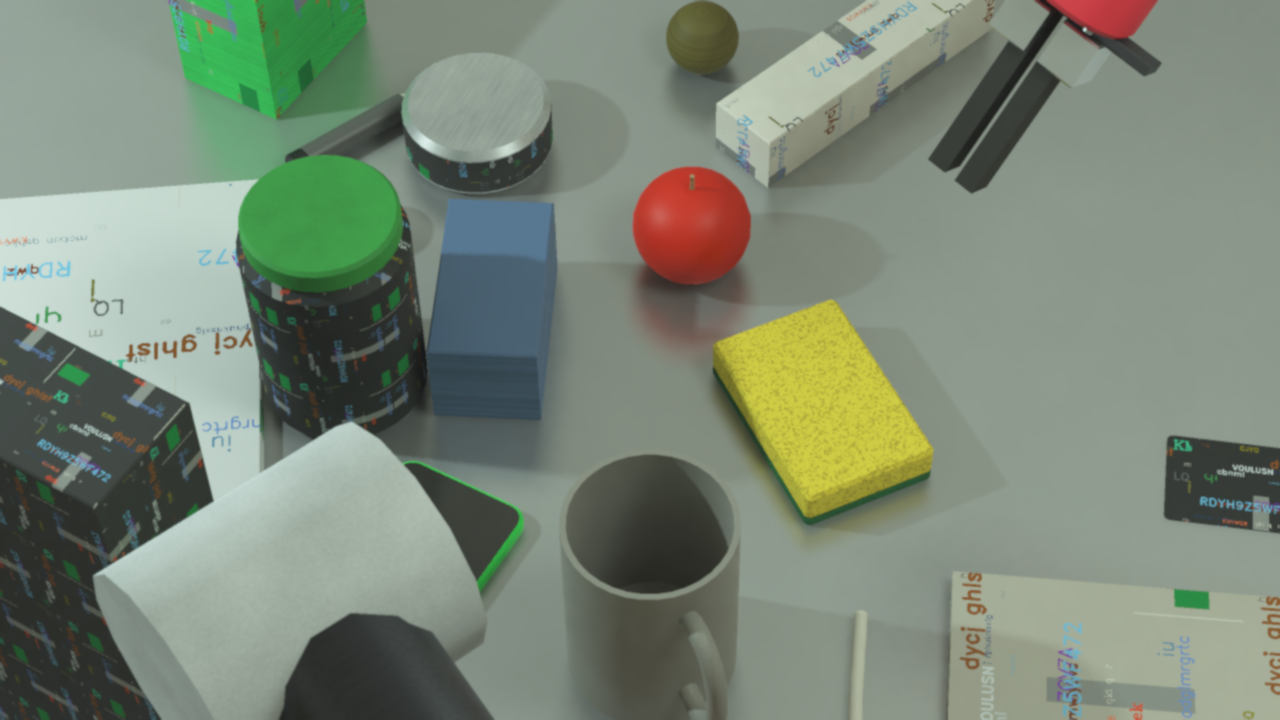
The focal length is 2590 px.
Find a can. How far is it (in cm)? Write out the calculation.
Location: (477, 123)
Opposite edges: (403, 127), (551, 119)
Span in pixels = sqrt((551 - 403)**2 + (127 - 119)**2) = 148 px
Real span ~ 8.3 cm
Depth = focal length * real span / span in pixels = 2590 * 8.3 / 148 = 145.3 cm
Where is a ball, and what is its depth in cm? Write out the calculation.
Location: (702, 37)
Opposite edges: (666, 37), (738, 37)
Span in pixels = 738 - 666 = 72 px
Real span ~ 4.2 cm
Depth = focal length * real span / span in pixels = 2590 * 4.2 / 72 = 151.1 cm
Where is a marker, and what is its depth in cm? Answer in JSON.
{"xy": [353, 130], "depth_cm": 148.2}
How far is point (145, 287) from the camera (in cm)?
141.6
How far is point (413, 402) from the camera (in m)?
1.366
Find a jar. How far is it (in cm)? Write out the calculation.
Location: (332, 295)
Opposite edges: (247, 307), (417, 285)
Span in pixels = sqrt((417 - 247)**2 + (307 - 285)**2) = 171 px
Real span ~ 8.6 cm
Depth = focal length * real span / span in pixels = 2590 * 8.6 / 171 = 130.3 cm
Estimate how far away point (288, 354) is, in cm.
130.6
